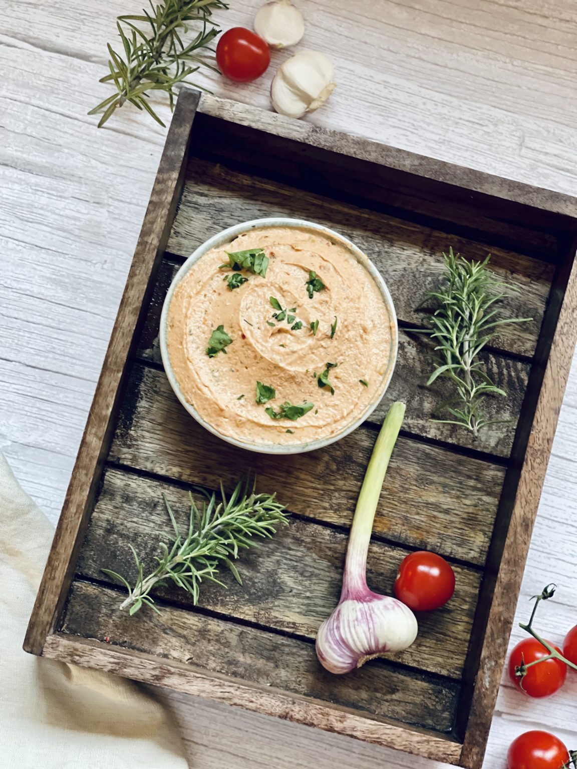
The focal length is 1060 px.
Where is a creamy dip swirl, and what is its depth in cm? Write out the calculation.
Location: (278, 339)
Endpoints: (169, 353), (391, 322)
Size in the image = √((391 - 169)² + (353 - 322)²) = 224 px
Physical size ≈ 12.8 cm
Depth = focal length · physical size / size in the image = 1060 · 12.8 / 224 = 60.6 cm
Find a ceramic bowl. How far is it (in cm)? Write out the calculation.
Location: (225, 240)
Endpoints: (250, 222), (312, 450)
Size in the image = √((312 - 250)² + (450 - 222)²) = 236 px
Physical size ≈ 13.8 cm
Depth = focal length · physical size / size in the image = 1060 · 13.8 / 236 = 62.0 cm
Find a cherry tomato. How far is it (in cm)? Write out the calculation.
Location: (424, 581)
Endpoints: (418, 611), (430, 553)
Size in the image = √((430 - 418)² + (611 - 553)²) = 59 px
Physical size ≈ 3.5 cm
Depth = focal length · physical size / size in the image = 1060 · 3.5 / 59 = 62.9 cm
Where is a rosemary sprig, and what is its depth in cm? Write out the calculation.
Location: (466, 336)
Endpoints: (466, 261), (466, 427)
Size in the image = 427 - 261 = 166 px
Physical size ≈ 10.1 cm
Depth = focal length · physical size / size in the image = 1060 · 10.1 / 166 = 64.5 cm
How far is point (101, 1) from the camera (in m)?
0.697
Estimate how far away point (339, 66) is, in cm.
70.5
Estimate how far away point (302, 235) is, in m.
0.622
